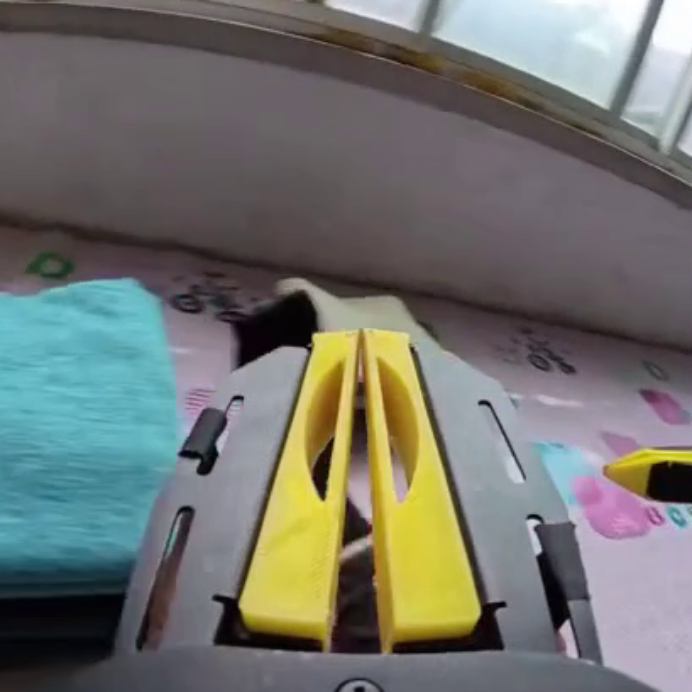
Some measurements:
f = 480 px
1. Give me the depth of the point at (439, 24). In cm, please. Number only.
98.7
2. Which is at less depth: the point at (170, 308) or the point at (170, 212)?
point at (170, 308)
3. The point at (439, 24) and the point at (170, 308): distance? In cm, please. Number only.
91.0
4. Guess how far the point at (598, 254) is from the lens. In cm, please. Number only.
113.2
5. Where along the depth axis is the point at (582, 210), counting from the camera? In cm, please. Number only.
104.9
